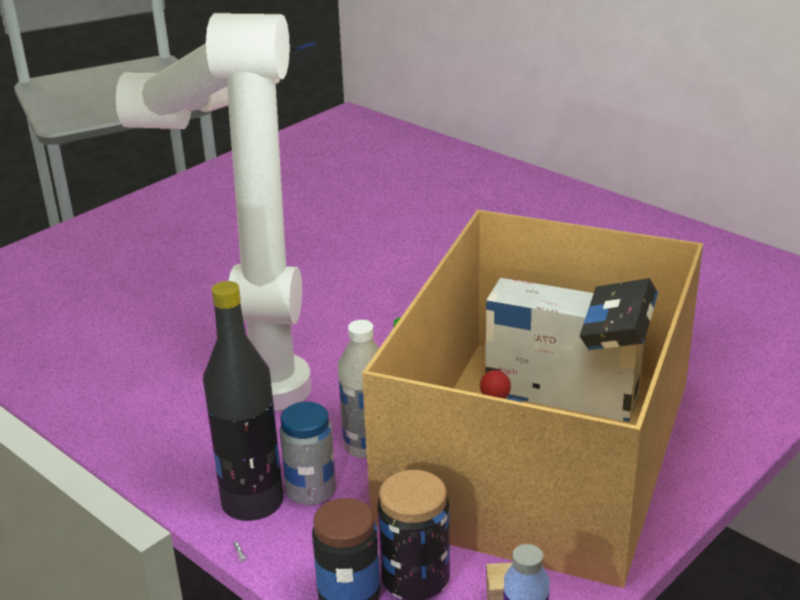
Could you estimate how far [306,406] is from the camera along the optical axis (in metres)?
1.374

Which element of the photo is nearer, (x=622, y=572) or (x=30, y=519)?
(x=30, y=519)

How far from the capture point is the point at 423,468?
1291 mm

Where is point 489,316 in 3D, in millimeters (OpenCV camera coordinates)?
(116, 21, 1511)

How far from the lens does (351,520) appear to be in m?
1.210

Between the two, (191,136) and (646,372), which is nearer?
(646,372)

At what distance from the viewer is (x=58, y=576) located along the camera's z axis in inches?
29.63

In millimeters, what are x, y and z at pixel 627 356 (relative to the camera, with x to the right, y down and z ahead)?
(287, 71, 1464)

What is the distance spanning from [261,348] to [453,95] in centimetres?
90.9

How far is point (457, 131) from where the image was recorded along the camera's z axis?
2292 millimetres

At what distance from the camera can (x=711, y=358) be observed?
5.366ft

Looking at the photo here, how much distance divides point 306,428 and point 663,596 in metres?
1.015

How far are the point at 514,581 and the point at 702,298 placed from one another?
2.477ft

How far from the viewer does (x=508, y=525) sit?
4.223ft

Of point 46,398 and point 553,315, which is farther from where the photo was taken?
point 46,398

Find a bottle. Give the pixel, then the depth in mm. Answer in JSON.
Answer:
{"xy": [241, 415], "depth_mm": 1299}

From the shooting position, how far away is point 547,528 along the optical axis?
1.268m

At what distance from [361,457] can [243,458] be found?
194 millimetres
